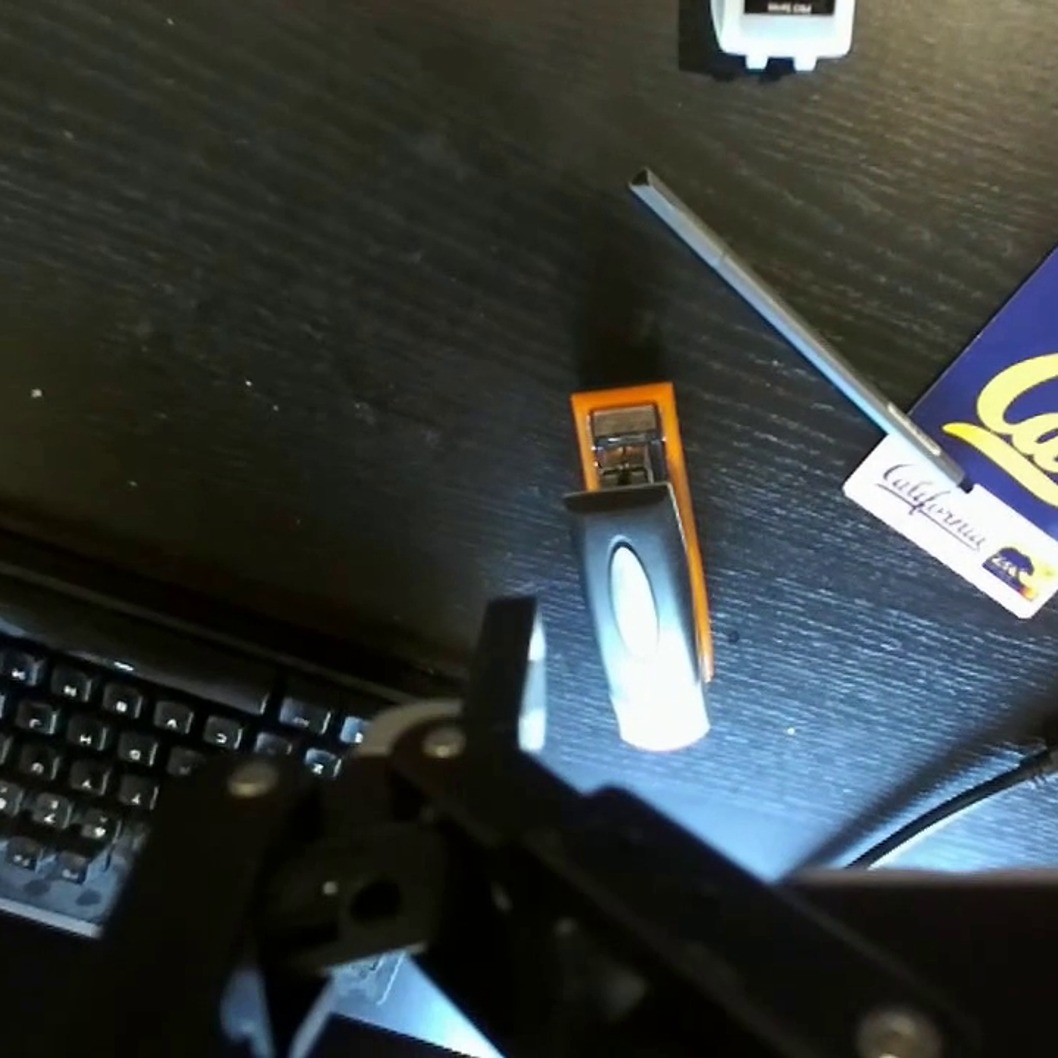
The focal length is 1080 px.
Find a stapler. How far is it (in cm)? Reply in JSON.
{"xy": [635, 531], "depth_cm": 30.7}
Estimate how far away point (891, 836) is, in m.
0.47
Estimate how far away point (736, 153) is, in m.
0.34
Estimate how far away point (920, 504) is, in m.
0.39
